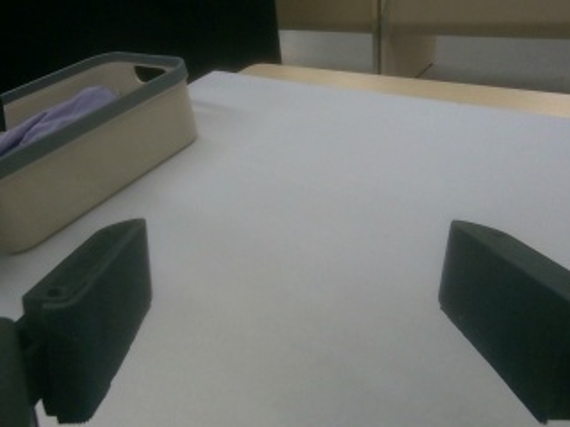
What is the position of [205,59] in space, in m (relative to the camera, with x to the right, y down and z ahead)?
(-0.278, -0.539, 1.335)

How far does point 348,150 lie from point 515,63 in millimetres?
2101

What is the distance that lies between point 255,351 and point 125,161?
0.255m

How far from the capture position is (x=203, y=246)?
314 mm

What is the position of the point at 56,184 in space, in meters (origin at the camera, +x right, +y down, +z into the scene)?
(-0.207, -0.027, 0.336)

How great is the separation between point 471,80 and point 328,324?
2.081 meters

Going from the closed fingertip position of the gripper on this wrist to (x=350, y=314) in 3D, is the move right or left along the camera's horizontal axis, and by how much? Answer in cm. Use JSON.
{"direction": "right", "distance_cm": 3.9}

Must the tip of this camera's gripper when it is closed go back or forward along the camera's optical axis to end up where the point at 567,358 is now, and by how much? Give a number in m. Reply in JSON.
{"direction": "back", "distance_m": 0.051}

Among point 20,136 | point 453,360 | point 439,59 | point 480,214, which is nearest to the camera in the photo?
point 453,360

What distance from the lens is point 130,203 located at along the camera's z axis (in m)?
0.378

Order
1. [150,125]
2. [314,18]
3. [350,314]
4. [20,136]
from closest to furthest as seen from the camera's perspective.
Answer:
[350,314] < [150,125] < [20,136] < [314,18]

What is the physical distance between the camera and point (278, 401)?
0.208 m

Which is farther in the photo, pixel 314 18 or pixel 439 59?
pixel 439 59

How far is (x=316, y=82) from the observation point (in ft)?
1.954

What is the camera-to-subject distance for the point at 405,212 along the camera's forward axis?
312 mm

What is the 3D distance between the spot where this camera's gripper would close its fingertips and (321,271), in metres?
0.170

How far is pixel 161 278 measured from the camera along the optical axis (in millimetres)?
292

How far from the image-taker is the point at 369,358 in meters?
0.222

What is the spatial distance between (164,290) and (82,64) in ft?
1.242

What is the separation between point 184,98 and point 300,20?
168.0 centimetres

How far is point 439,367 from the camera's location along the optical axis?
0.698 ft

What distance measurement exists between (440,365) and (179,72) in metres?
0.358

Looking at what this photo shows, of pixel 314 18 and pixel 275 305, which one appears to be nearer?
pixel 275 305

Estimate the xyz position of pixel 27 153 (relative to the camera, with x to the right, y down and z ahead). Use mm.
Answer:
(-214, -50, 307)

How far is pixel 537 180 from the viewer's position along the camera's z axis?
319 millimetres

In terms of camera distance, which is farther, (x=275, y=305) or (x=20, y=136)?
(x=20, y=136)

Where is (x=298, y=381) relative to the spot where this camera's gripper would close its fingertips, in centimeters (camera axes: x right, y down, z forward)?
(0.6, 8.7, 10.4)
